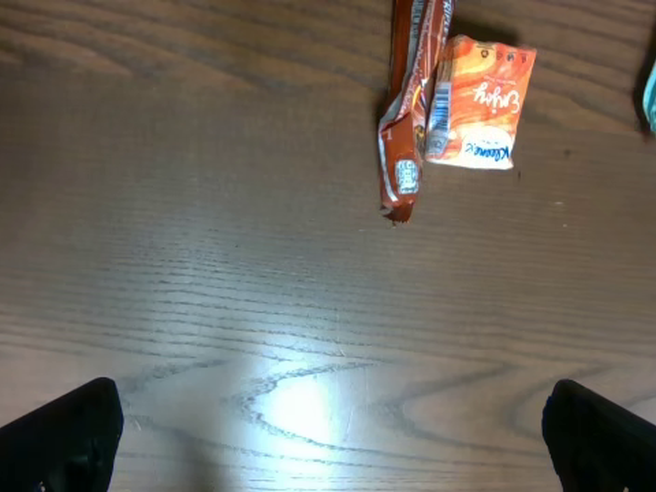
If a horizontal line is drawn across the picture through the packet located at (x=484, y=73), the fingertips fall below it.
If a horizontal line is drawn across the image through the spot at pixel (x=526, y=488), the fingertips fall above it.
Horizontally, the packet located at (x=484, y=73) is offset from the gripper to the right.
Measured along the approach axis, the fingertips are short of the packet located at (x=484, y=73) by 20.5 cm.
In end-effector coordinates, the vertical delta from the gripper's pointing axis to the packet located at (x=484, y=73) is 5.0 cm up.
